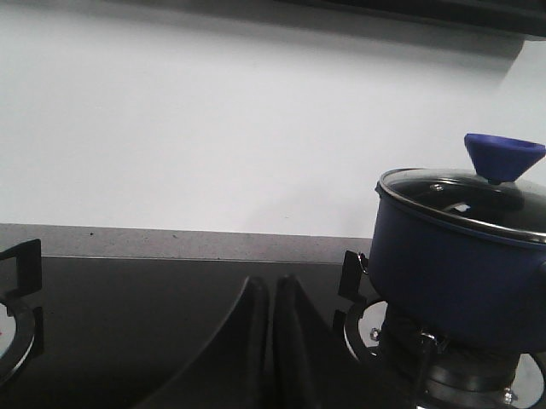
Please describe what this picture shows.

The picture shows a dark blue lidded pot resting on a stove at the right, with dark gripper parts at the bottom of the view and a plain white wall behind.

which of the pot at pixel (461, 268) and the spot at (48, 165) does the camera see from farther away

The spot at (48, 165)

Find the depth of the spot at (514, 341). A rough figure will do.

28 centimetres

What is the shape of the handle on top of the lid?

The handle on top of the lid is shaped like an upside-down cone with a flattened tip.

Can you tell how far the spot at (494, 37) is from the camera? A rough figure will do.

57 centimetres

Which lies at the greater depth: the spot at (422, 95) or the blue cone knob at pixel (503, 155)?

The spot at (422, 95)

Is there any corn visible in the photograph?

No, there is no corn visible in the photograph.

